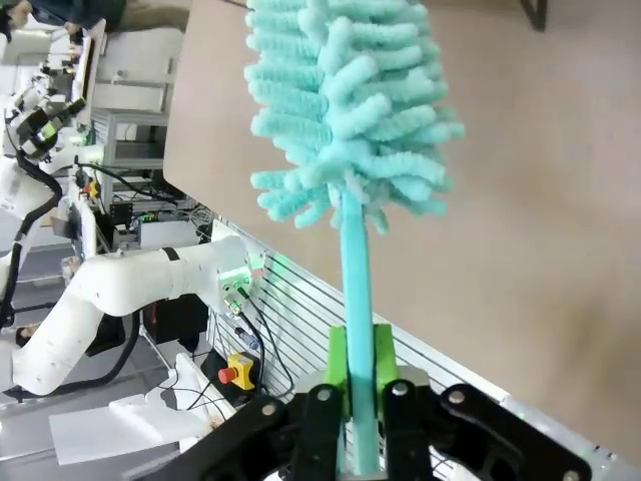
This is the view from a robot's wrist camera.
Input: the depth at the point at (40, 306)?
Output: 3572 millimetres
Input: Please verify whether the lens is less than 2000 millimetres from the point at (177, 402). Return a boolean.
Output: true
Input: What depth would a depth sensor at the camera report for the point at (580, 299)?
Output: 282 millimetres
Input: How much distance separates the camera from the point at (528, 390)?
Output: 322 millimetres
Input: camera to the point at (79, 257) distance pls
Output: 2174 millimetres
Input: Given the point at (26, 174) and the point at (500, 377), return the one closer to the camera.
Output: the point at (500, 377)
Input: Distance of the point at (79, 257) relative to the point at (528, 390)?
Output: 2616 millimetres
